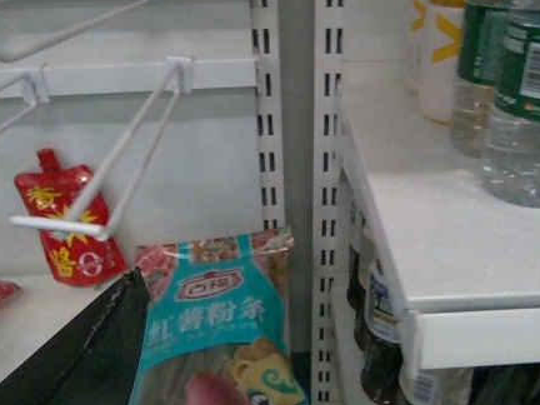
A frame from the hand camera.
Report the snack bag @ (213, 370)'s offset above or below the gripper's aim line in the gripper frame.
Down: 30.6 centimetres.
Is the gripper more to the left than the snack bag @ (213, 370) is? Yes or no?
No
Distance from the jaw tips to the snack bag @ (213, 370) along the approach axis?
Roughly 23.0 centimetres.
